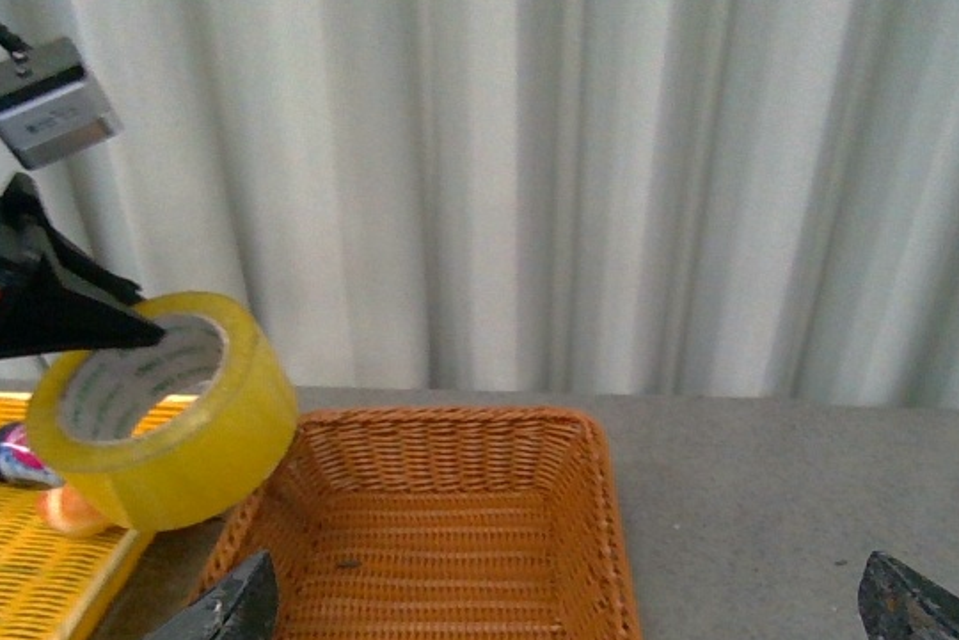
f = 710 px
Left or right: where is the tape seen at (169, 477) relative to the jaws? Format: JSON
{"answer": "left"}
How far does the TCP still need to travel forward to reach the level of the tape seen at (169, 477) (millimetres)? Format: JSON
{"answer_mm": 169}
